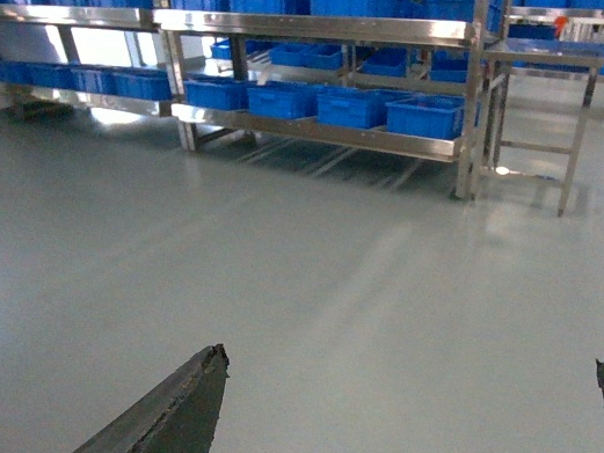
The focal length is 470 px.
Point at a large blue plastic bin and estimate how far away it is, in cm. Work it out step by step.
Location: (421, 117)
Edges: (389, 113), (463, 119)
Size in the image = √((463 − 389)² + (119 − 113)²) = 74 px
Real size ≈ 38.5 cm
Distance = focal length × real size / size in the image = 470 × 38.5 / 74 = 244.5 cm
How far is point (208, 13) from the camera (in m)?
2.55
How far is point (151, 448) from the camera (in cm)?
7.1
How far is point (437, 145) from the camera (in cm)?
235.1
